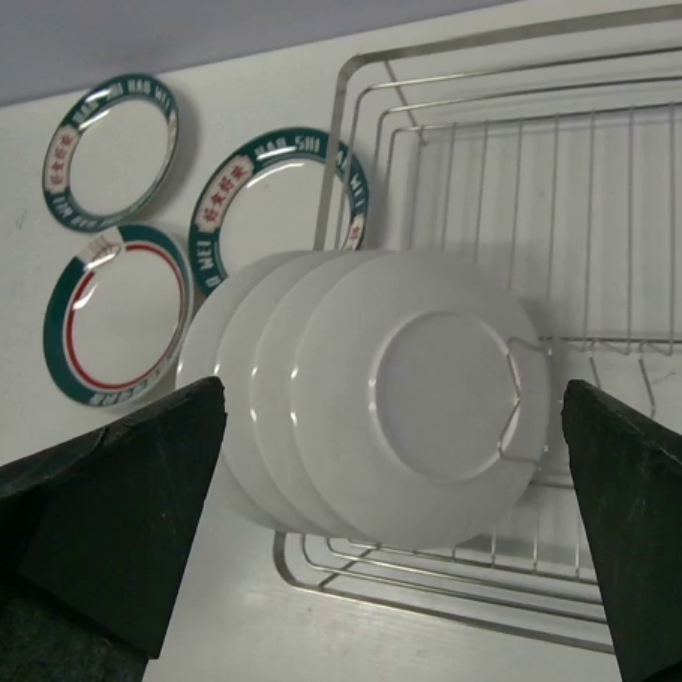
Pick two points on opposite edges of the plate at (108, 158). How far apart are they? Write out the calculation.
Actual size ≈ 19.8 cm
Opposite edges: (67, 225), (155, 78)
Size in pixels = sqrt((155 - 67)^2 + (225 - 78)^2) = 171 px
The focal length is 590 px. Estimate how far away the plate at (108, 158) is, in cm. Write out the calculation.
Depth = focal length * actual size / size in pixels = 590 * 19.8 / 171 = 68.3 cm
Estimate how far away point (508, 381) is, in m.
0.41
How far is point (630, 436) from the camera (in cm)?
10.2
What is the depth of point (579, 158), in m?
0.49
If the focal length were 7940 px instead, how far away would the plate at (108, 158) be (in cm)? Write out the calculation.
Depth = focal length * actual size / size in pixels = 7940 * 19.8 / 171 = 919.4 cm
